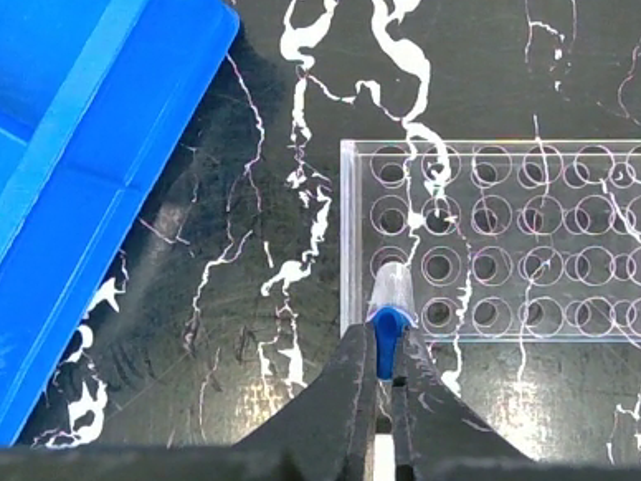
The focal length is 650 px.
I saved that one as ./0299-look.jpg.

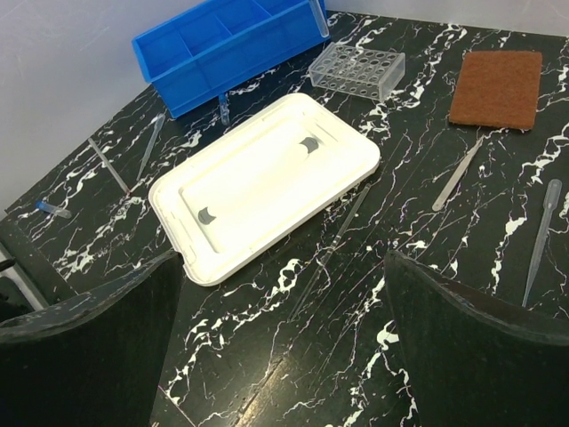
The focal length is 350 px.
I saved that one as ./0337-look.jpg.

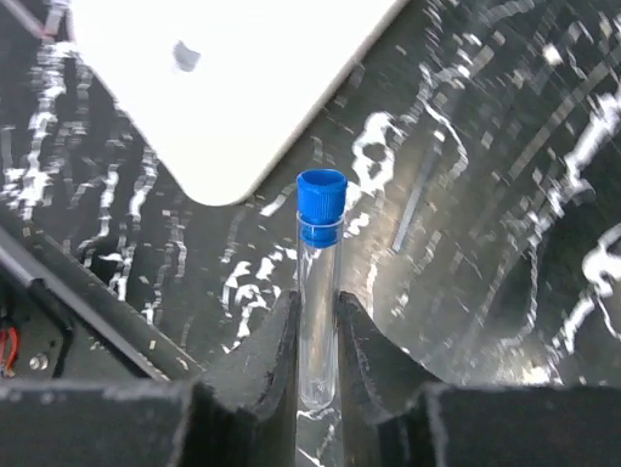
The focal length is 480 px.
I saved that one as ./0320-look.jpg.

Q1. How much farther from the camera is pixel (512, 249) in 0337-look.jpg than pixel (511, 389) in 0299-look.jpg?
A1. 98 mm

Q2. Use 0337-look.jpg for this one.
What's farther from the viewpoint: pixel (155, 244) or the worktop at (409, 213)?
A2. Pixel (155, 244)

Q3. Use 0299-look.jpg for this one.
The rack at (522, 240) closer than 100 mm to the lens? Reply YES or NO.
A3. NO

